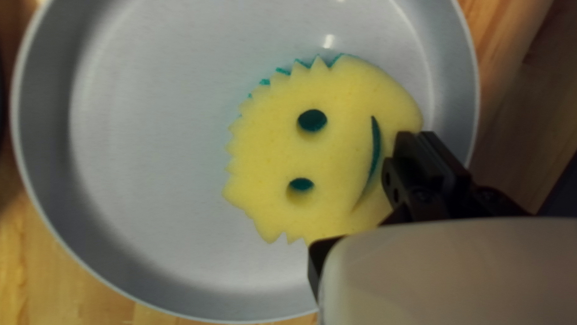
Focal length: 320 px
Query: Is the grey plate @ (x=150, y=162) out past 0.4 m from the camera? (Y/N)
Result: N
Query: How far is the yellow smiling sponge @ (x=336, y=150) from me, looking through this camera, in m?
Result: roughly 0.161 m
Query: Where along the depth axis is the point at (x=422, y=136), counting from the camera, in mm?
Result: roughly 143 mm
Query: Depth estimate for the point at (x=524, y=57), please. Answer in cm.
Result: roughly 20.3 cm
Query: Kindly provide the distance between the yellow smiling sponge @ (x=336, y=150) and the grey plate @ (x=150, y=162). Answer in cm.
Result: roughly 11.1 cm
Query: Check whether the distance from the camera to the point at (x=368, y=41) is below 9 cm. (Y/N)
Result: N
